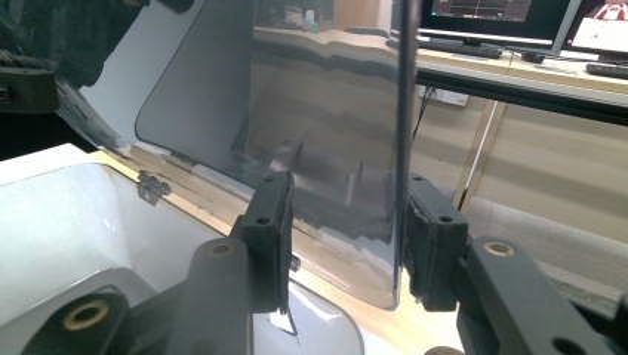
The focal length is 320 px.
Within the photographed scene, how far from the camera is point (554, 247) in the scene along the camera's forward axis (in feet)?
4.661

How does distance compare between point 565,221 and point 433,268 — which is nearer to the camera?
point 433,268

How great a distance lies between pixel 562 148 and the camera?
41.73 inches

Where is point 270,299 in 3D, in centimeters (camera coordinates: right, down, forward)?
(-1.0, 2.9, 7.5)

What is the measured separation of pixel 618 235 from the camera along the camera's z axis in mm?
1071

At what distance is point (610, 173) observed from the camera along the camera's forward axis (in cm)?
101.3

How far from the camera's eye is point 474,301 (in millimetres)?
64

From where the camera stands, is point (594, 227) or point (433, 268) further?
point (594, 227)

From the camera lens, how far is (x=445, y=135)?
122.2cm

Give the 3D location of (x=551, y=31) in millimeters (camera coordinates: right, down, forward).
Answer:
(895, -545, 1198)

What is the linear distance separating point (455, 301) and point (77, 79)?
23.2 cm

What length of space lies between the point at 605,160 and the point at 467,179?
1.340 ft

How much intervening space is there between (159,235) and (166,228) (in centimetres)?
1.6

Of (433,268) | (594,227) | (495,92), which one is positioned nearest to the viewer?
(433,268)

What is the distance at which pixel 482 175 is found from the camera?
4.045 ft

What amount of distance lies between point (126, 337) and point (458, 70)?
0.972m

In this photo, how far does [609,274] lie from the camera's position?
1305 mm

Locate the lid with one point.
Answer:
(326, 95)
